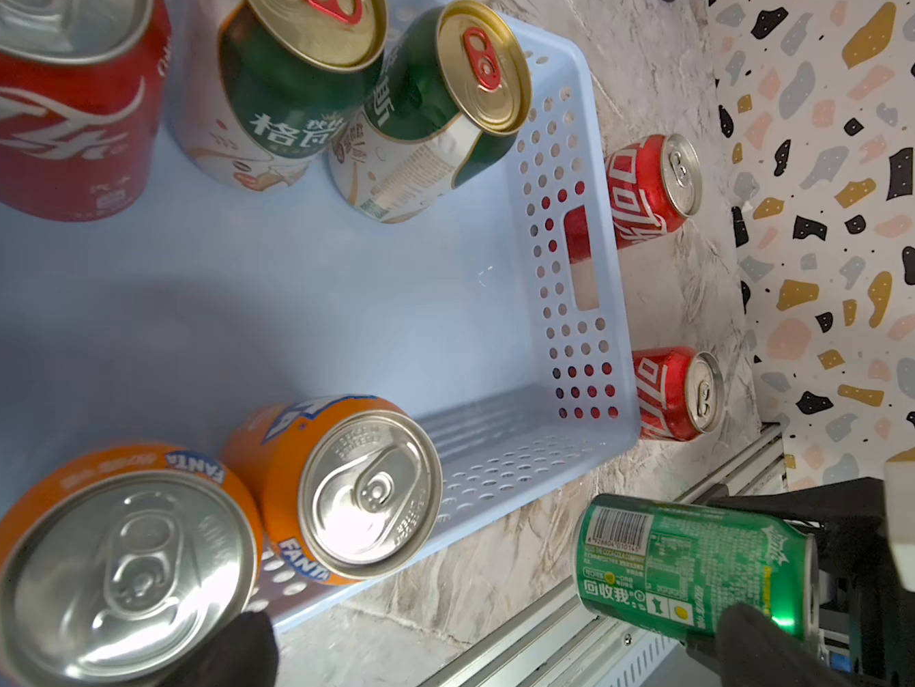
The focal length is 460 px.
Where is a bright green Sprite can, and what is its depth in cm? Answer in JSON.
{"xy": [669, 562], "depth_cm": 22.0}
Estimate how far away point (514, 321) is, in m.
0.358
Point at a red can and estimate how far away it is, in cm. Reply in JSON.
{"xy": [677, 374], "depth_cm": 31.1}
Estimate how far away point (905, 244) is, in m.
0.572
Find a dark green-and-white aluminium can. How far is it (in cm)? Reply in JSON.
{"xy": [441, 118], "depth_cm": 19.3}
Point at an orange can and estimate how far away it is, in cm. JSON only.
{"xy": [118, 565], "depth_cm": 11.6}
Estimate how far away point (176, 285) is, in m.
0.219
